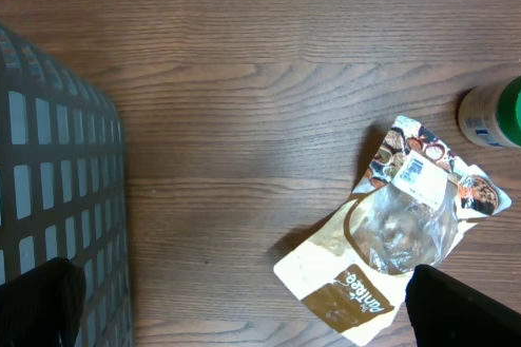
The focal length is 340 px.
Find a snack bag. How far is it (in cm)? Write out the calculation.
Location: (422, 198)
Endpoints: (322, 320), (457, 156)
Size in pixels = sqrt((457 - 322)^2 + (320 - 156)^2) = 212 px
Actual size: about 21.0 cm
Distance = focal length * actual size / size in pixels = 340 * 21.0 / 212 = 33.7 cm
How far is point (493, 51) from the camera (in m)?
0.358
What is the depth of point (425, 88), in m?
0.363
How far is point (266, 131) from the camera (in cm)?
37.3
